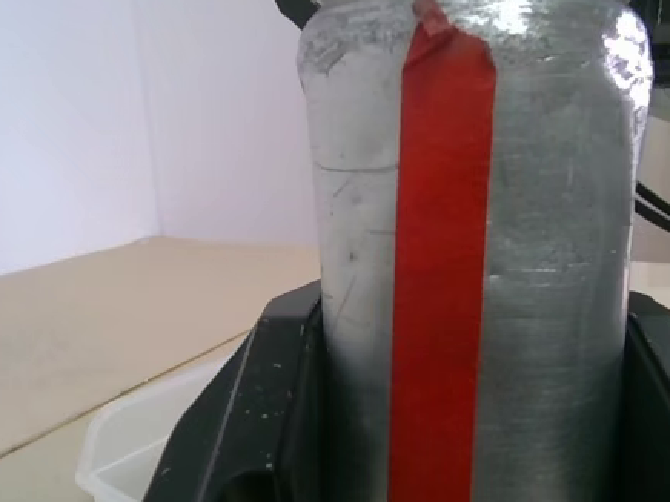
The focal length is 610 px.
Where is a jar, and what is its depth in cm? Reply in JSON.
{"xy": [472, 280], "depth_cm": 6.2}
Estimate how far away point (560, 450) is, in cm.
6.8
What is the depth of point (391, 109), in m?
0.063
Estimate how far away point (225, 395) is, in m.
0.068
